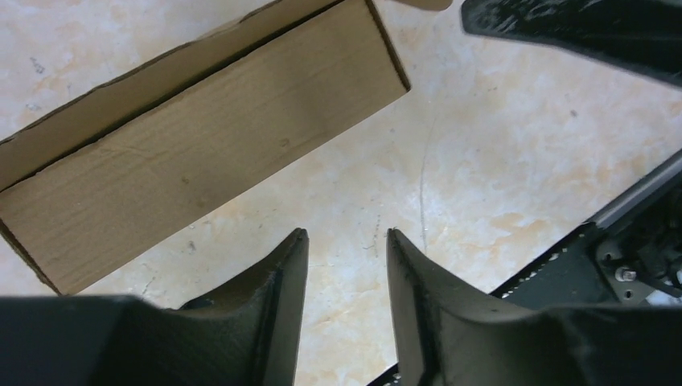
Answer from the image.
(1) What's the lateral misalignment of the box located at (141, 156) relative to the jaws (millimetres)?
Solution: Left: 84 mm.
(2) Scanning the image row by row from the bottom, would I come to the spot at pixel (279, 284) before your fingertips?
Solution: Yes.
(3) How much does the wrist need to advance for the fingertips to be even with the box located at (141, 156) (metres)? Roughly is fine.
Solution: 0.02 m.
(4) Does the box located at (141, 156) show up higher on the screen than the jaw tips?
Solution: Yes.
